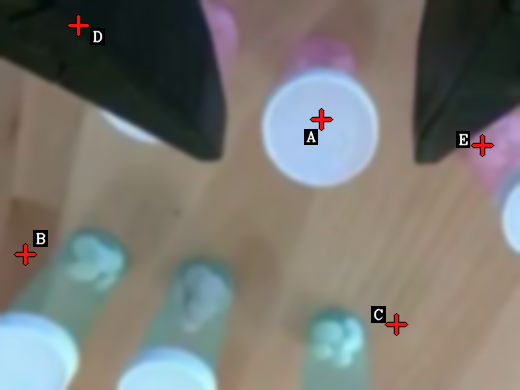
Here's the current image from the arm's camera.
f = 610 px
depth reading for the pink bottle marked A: 14 centimetres
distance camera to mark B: 41 centimetres
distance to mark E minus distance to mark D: 11 centimetres
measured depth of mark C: 23 centimetres
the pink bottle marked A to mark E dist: 7 centimetres
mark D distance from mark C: 19 centimetres
